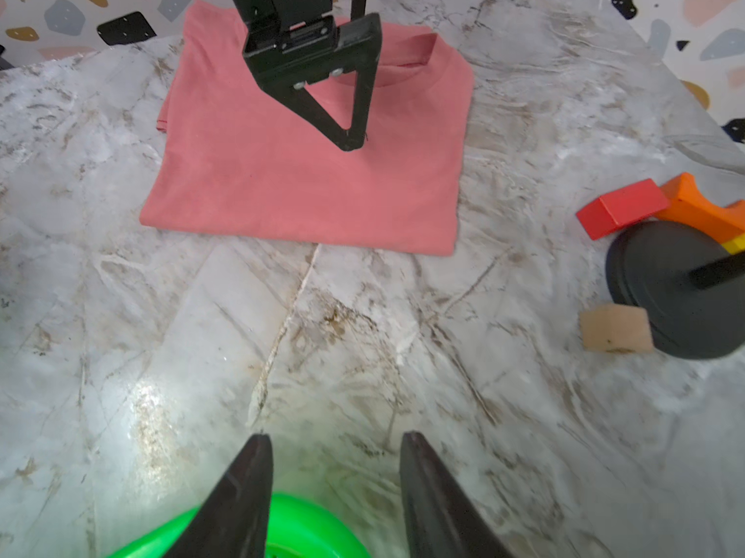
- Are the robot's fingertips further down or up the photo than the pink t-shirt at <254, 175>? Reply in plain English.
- The robot's fingertips are further down in the photo.
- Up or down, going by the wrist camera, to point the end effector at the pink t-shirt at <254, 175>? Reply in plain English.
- Aiming the end effector at the pink t-shirt at <254, 175> requires, in the camera image, a move up.
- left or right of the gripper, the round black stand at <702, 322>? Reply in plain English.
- To reach the round black stand at <702, 322>, the hand has to go right.
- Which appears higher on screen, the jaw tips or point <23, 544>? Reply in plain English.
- The jaw tips are higher in the photo.
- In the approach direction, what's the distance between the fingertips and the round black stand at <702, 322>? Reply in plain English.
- The along-axis distance from the fingertips to the round black stand at <702, 322> works out to 14.8cm.
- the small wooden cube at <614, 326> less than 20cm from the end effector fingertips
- nope
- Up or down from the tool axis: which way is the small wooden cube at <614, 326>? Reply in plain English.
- In gripper coordinates, pointing straight at the small wooden cube at <614, 326> requires the gripper to move down.
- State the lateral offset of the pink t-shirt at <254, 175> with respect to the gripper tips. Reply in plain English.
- The lateral offset of the pink t-shirt at <254, 175> from the gripper fingertips is 7.6cm left.
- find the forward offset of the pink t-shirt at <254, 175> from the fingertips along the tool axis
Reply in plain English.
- Along where the gripper points, the separation between its tips and the pink t-shirt at <254, 175> is 23.1cm.
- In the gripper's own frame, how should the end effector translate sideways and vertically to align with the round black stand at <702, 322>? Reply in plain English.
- The in-plane displacement from the gripper axis to the round black stand at <702, 322> amounts to 28.1cm right and 6.5cm down.
